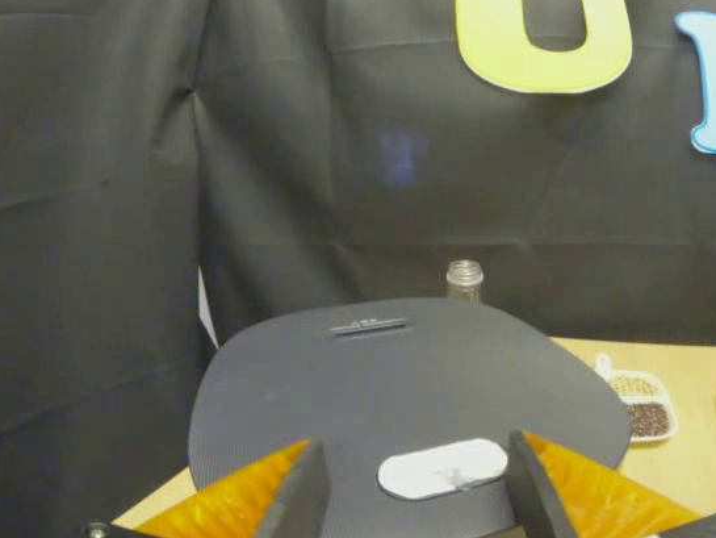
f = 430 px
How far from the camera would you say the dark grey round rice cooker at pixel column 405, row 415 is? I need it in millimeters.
Approx. 177 mm
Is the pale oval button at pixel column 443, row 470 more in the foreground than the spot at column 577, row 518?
No
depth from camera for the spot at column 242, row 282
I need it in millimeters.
Approx. 932 mm
